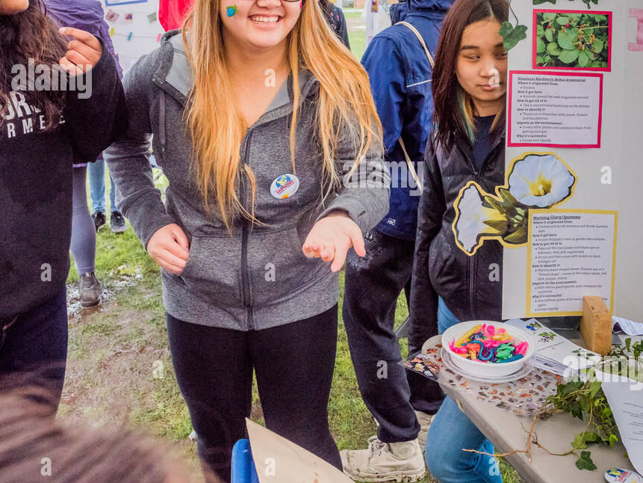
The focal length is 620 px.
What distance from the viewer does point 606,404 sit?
0.93 m

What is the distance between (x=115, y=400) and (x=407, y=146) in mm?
1282

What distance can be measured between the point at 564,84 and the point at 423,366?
23.2 inches

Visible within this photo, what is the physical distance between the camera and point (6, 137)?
47.8 inches

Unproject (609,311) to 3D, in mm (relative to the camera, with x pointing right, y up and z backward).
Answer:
(550, -135, -1143)

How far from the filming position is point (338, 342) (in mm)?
2553

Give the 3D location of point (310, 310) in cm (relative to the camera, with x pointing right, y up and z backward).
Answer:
(-2, -15, -136)

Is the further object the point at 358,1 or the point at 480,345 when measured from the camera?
the point at 358,1

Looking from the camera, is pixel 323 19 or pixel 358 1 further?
pixel 358 1

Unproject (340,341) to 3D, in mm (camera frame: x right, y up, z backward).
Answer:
(82, -399, -2508)

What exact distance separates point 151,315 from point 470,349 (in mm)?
1702

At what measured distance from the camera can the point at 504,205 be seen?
1190 mm

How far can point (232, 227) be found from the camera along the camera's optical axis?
4.16 ft

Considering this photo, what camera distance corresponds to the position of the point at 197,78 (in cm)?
123

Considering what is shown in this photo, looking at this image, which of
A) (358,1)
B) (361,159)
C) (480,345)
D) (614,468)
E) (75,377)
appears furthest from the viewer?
(358,1)

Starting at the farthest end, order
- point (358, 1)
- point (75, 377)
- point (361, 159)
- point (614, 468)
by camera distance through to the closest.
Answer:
1. point (358, 1)
2. point (75, 377)
3. point (361, 159)
4. point (614, 468)

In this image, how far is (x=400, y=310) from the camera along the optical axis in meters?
2.74

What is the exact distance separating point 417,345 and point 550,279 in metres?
0.49

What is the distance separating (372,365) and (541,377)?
0.89 m

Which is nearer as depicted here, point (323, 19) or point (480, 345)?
point (480, 345)

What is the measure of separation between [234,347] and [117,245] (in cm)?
161

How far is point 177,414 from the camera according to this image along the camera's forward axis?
6.93ft

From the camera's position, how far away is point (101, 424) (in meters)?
2.06
